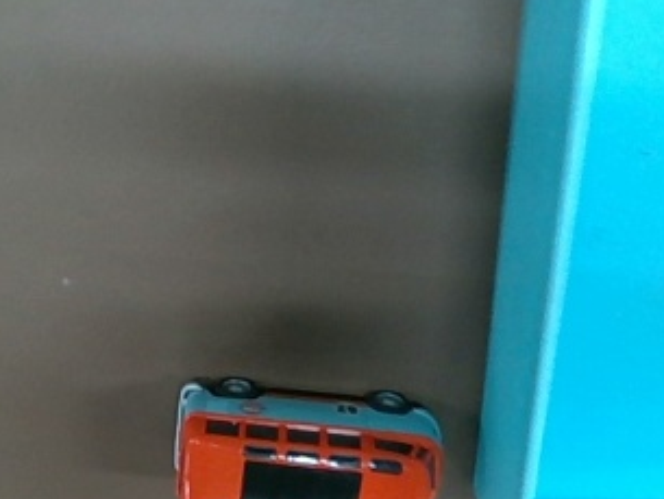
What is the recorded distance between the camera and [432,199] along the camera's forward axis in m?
0.381

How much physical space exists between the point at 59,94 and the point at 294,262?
0.414ft

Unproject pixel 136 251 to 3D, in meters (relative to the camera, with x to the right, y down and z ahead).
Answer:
(-0.089, 0.001, 0.378)

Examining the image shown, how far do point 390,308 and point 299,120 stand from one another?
9.6cm

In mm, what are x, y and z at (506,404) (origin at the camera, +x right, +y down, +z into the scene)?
(71, 64, 350)

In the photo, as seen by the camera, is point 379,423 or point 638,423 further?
point 638,423

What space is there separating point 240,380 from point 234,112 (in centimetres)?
12.3

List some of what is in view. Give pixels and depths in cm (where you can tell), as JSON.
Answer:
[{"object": "blue box", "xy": [569, 225]}, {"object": "bus", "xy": [308, 463], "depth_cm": 34.5}]

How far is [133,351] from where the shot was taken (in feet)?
1.286

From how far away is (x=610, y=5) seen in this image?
361 mm

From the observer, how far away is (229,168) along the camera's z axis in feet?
1.216

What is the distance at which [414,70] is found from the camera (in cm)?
36.4

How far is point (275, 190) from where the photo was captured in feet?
1.229

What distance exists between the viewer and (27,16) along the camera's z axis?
34.6 centimetres

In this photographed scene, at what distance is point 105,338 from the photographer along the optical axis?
0.389 m

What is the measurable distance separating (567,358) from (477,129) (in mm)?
117

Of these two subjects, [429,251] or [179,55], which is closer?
[179,55]

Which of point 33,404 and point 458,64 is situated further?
point 33,404
